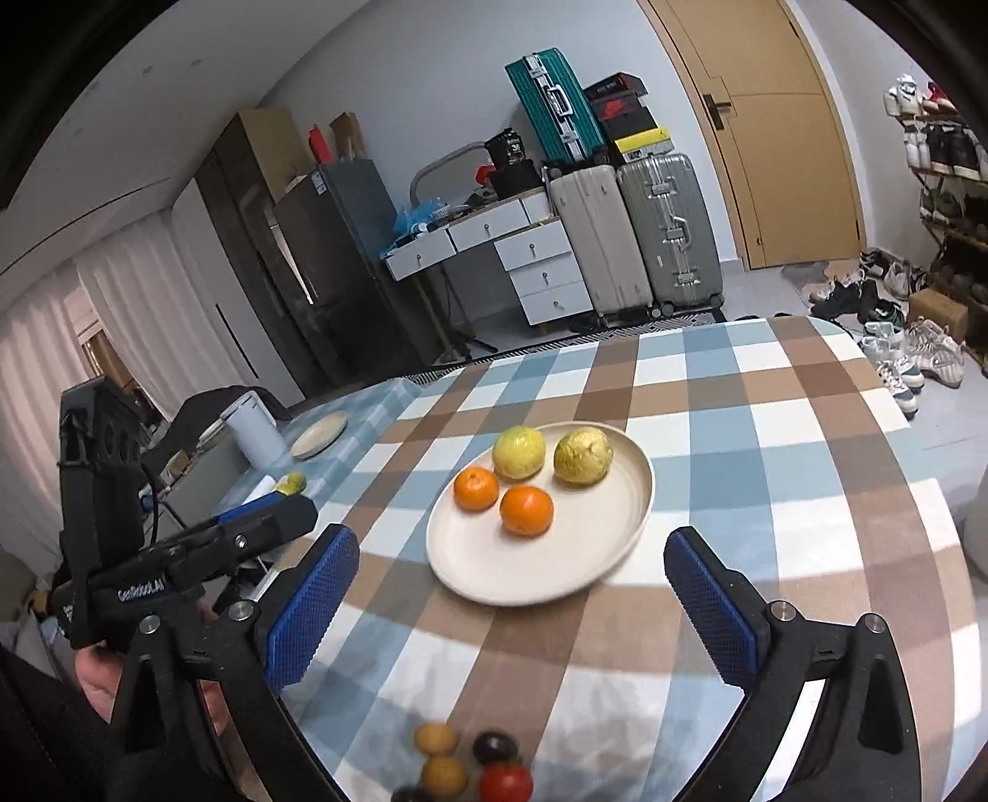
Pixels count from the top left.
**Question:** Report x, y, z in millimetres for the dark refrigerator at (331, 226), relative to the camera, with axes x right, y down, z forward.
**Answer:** -1047, -1163, 1799

